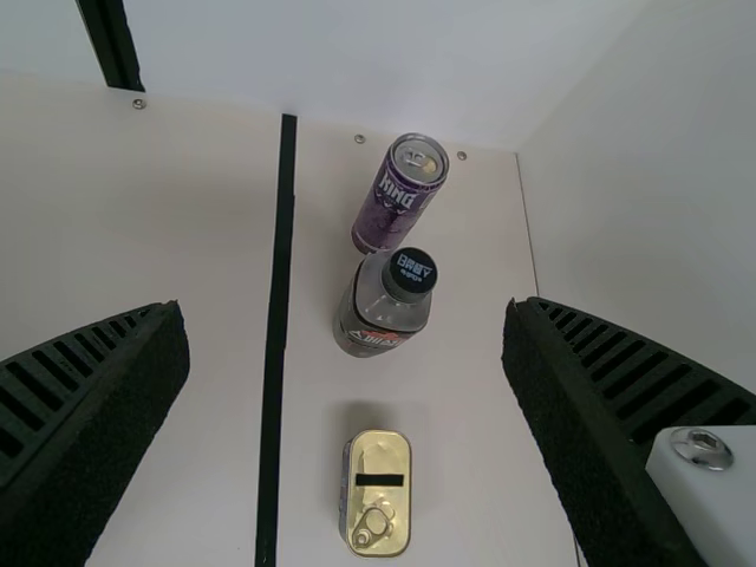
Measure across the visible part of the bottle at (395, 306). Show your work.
Actual size ≈ 7.2 cm
Edges: (347, 287), (426, 318)
Size in the image = √((426 - 347)² + (318 - 287)²) = 85 px
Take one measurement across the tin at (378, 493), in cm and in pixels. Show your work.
Actual size ≈ 6.1 cm
Edges: (340, 493), (410, 493)
Size in the image = 410 - 340 = 70 px
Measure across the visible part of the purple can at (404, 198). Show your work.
Actual size ≈ 5.1 cm
Edges: (374, 183), (423, 208)
Size in the image = √((423 - 374)² + (208 - 183)²) = 55 px
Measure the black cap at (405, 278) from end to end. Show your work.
Actual size ≈ 4.1 cm
Edges: (390, 294), (428, 256)
Size in the image = √((428 - 390)² + (294 - 256)²) = 54 px
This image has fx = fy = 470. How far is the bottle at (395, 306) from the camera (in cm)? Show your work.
Distance = focal length · actual size / size in the image = 470 · 7.2 / 85 = 39.8 cm
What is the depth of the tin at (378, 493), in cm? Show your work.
Distance = focal length · actual size / size in the image = 470 · 6.1 / 70 = 41.0 cm
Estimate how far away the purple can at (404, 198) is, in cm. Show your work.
Distance = focal length · actual size / size in the image = 470 · 5.1 / 55 = 43.6 cm
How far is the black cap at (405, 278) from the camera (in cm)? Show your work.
Distance = focal length · actual size / size in the image = 470 · 4.1 / 54 = 35.7 cm
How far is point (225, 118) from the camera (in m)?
0.544
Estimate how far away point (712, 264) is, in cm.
36.5
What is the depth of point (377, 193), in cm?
43.7
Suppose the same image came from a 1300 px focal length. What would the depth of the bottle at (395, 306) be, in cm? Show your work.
Distance = focal length · actual size / size in the image = 1300 · 7.2 / 85 = 110.1 cm
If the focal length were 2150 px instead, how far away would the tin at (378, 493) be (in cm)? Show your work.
Distance = focal length · actual size / size in the image = 2150 · 6.1 / 70 = 187.4 cm
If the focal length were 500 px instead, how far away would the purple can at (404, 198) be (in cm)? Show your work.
Distance = focal length · actual size / size in the image = 500 · 5.1 / 55 = 46.4 cm
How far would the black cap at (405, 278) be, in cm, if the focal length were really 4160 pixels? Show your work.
Distance = focal length · actual size / size in the image = 4160 · 4.1 / 54 = 315.9 cm
